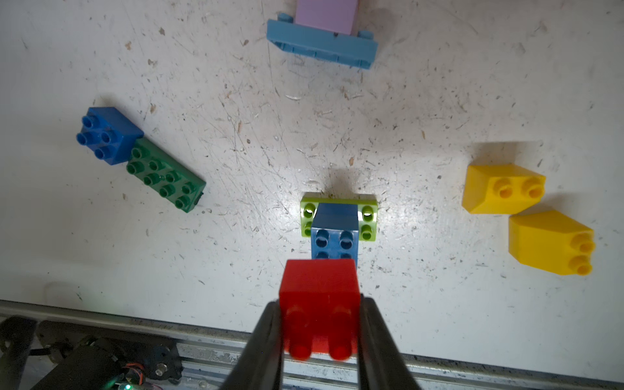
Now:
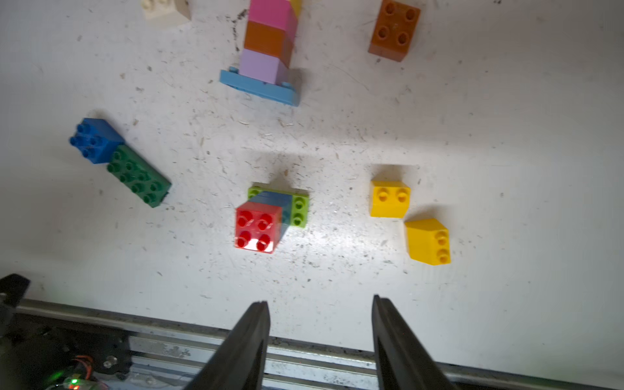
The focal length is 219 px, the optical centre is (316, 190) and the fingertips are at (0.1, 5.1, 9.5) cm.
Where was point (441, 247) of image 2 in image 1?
[579, 254]
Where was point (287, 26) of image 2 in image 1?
out of view
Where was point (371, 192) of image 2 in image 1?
[469, 181]
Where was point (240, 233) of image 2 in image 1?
[317, 254]
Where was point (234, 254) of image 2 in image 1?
[286, 261]
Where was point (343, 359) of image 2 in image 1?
[415, 367]
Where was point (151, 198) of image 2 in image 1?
[184, 201]
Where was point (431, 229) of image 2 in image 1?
[566, 231]
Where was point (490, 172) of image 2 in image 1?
out of view
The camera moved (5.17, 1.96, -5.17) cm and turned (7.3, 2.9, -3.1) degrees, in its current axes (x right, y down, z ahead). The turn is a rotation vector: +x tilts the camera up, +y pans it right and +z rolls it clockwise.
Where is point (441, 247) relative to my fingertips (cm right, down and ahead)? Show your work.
Same point in image 1: (579, 254)
Lens distortion: small
Corrected for the turn = (579, 254) rotated by (-7.3, -2.9, 3.1) degrees = (561, 295)
Disparity in x = 561 - 441 = 120 px
Pixels from centre = 561 - 316 = 245 px
Depth = (focal length * move right - pixels from centre * move ahead) / disparity = (219 * 5.17 - 245 * (-5.17)) / 120 = (1132.23 - (-1266.65)) / 120 = 2398.88 / 120 = 20.0 cm
Right of the camera ~ 11.4 cm
Down from the camera ~ 4.9 cm
Offset = (right, down, depth) - fingertips = (11.4, 4.9, 20.0) - (0.1, 5.1, 9.5) = (11.3, -0.2, 10.5) cm
Between the fingers? no
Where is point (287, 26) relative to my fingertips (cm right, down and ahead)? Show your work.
Same point in image 1: out of view, so can't triangulate
Depth by eye ~ 17.9 cm
Right of the camera ~ -2.4 cm
Down from the camera ~ -12.6 cm
Offset = (right, down, depth) - fingertips = (-2.4, -12.6, 17.9) - (0.1, 5.1, 9.5) = (-2.5, -17.7, 8.4) cm
Between the fingers? no
